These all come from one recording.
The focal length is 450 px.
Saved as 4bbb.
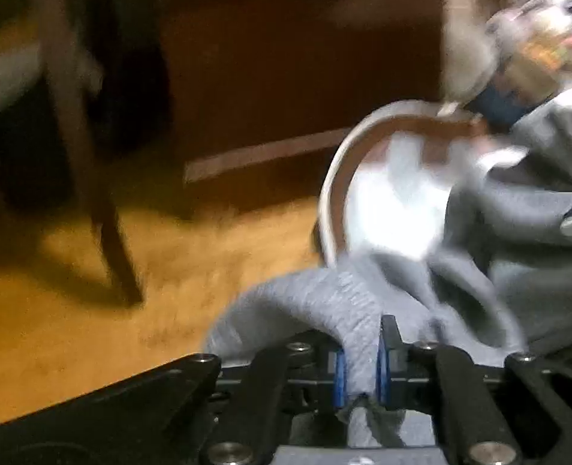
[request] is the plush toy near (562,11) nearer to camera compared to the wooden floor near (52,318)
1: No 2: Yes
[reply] 1
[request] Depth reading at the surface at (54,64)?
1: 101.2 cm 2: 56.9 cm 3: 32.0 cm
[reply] 3
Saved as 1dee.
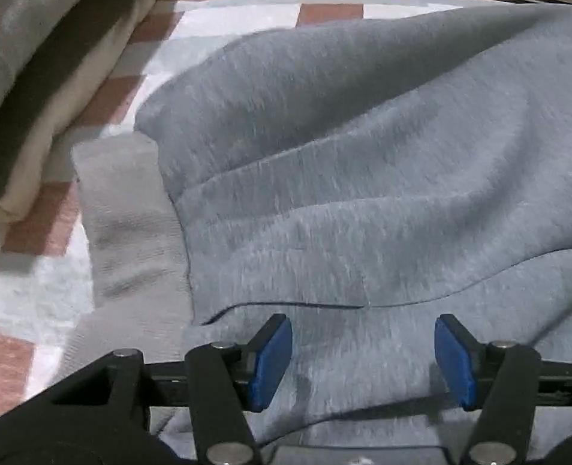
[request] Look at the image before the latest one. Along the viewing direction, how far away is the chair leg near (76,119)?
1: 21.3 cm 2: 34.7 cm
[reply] 2
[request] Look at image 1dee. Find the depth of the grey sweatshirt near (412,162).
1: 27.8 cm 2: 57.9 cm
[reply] 1
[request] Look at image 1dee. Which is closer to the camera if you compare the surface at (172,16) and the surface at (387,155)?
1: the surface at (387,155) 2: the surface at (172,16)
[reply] 1
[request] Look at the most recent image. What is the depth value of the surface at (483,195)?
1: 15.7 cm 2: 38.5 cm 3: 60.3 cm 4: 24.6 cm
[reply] 4
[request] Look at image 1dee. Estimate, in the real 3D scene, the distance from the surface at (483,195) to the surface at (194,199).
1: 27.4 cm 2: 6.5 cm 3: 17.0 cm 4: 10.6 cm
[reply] 3
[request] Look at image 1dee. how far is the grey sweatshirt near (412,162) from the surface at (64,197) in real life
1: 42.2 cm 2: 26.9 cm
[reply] 2
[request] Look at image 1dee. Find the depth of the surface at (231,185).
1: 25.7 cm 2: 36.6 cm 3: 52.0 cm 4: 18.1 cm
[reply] 1
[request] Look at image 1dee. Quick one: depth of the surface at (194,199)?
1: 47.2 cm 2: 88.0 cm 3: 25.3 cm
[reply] 3
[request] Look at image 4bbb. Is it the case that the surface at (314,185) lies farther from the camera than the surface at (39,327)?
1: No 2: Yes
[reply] 2
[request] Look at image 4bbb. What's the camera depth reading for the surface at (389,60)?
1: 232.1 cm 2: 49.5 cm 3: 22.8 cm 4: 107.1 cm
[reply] 2
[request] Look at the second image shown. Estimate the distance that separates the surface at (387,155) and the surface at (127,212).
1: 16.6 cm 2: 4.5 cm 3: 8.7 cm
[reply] 1
